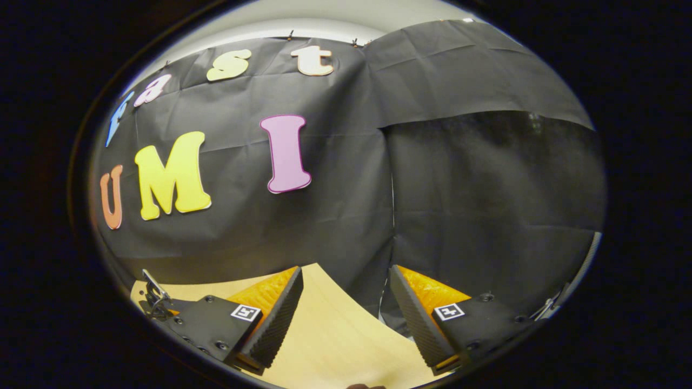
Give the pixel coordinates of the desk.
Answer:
[335, 334]

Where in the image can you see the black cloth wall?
(486,189)

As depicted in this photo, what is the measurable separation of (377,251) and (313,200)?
16.72 inches

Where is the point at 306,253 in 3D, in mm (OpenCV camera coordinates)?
(-180, 277, 726)

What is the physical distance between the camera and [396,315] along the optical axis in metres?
0.80

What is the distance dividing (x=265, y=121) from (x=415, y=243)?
89.5 cm

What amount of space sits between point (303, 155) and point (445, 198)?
59.9cm

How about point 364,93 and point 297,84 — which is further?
point 364,93

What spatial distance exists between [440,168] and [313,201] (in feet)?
1.78

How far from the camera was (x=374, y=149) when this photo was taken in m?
0.79

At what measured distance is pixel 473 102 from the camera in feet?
1.26

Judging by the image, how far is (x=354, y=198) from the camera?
77.9 cm

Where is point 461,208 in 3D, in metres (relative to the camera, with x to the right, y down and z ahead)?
(0.447, 0.043, 0.564)

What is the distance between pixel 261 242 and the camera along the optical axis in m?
0.60

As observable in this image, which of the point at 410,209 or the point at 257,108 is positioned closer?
the point at 257,108

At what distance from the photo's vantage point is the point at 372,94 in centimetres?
74.3

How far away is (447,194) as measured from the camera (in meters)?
0.61

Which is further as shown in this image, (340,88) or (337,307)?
(340,88)

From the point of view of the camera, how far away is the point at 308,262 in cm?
73.9
